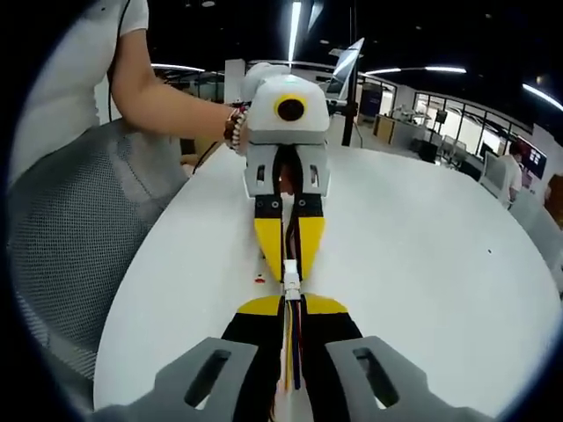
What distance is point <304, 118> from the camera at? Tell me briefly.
Estimated at 14.7 cm.
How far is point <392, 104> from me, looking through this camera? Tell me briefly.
Depth: 470.4 cm.
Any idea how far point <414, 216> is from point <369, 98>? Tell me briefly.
They're about 604.4 cm apart.
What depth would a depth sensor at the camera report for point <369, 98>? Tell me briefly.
Roughly 457.1 cm.
